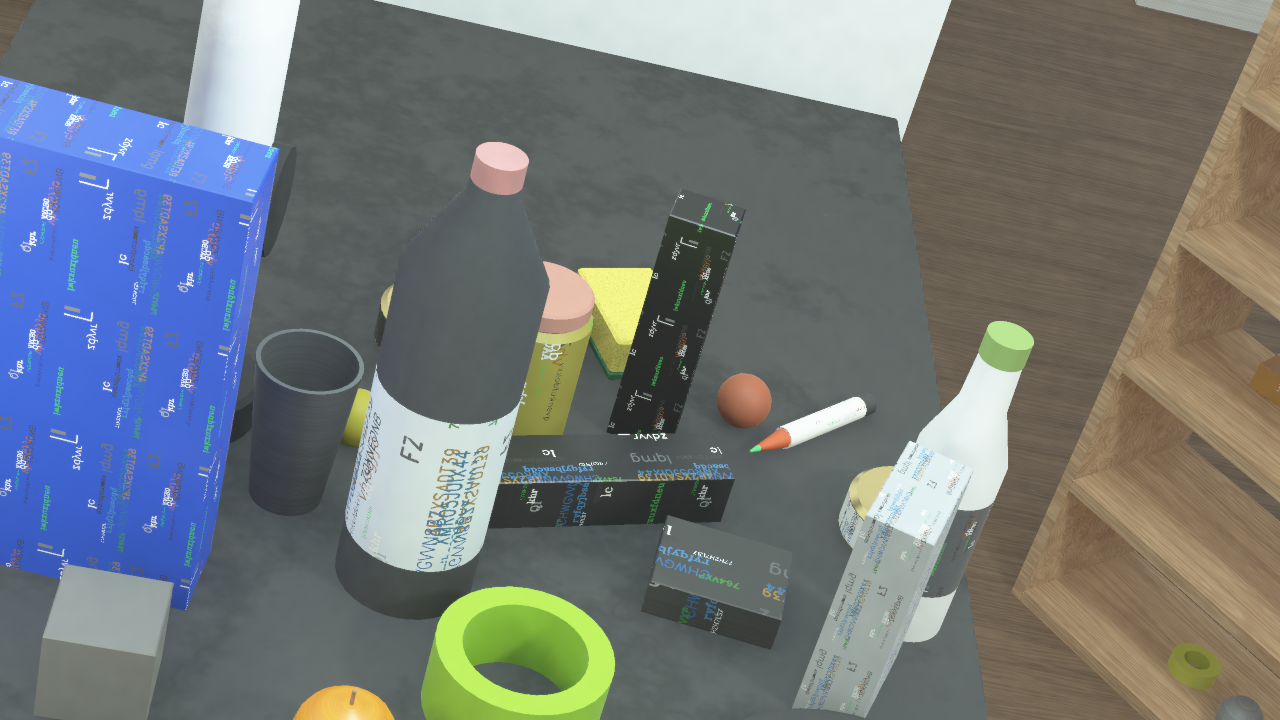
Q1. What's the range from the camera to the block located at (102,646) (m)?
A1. 1.22 m

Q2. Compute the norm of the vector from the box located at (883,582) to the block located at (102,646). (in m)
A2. 0.45 m

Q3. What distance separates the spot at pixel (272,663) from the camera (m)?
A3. 1.32 m

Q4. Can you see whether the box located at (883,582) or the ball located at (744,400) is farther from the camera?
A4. the ball

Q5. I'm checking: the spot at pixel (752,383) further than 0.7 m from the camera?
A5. yes

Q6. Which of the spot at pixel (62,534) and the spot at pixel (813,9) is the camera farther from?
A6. the spot at pixel (813,9)

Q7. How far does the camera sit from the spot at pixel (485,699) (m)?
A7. 1.27 m

